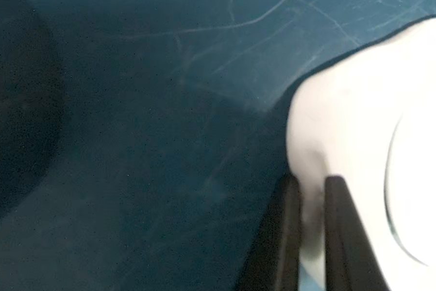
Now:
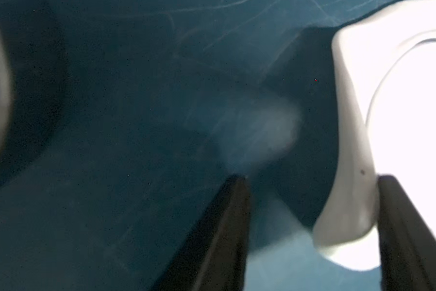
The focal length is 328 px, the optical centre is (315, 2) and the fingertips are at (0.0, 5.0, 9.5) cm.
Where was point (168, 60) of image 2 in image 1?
[174, 86]
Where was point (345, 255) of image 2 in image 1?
out of view
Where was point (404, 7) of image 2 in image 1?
[430, 26]
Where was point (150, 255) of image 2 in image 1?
out of view
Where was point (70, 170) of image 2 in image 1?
[66, 206]
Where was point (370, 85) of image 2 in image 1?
[393, 113]
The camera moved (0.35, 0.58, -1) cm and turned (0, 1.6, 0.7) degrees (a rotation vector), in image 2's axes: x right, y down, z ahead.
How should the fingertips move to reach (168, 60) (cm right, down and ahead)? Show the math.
In image 1: (174, 86)
Lens distortion: small
Without the rotation = (174, 86) rotated by (0, -1.6, -0.7) degrees = (164, 89)
Shift in y = 89 - 60 = 29 px
Pixels from centre = 89 - 2 = 87 px
Depth = (focal length * move down - pixels from centre * move ahead) / shift = (328 * 0.58 - 87 * (-1)) / 29 = (190.24 - (-87)) / 29 = 277.24 / 29 = 9.6 cm
Right of the camera = (x - centre x) * depth / focal length = (168 - 315) * 9.6 / 328 = -4.3 cm
Down from the camera = (y - centre y) * depth / focal length = (60 - 2) * 9.6 / 328 = 1.7 cm
Offset = (right, down, depth) - fingertips = (-4.3, 1.7, 9.6) - (0.0, 5.0, 9.5) = (-4.3, -3.3, 0.1) cm
Between the fingers? no
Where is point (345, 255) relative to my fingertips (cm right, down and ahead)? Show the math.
In image 1: out of view, so can't triangulate
Depth ≈ 11.2 cm
Right of the camera ≈ 1.0 cm
Down from the camera ≈ 8.1 cm
Offset = (right, down, depth) - fingertips = (1.0, 8.1, 11.2) - (0.0, 5.0, 9.5) = (1.0, 3.1, 1.7) cm
Between the fingers? no
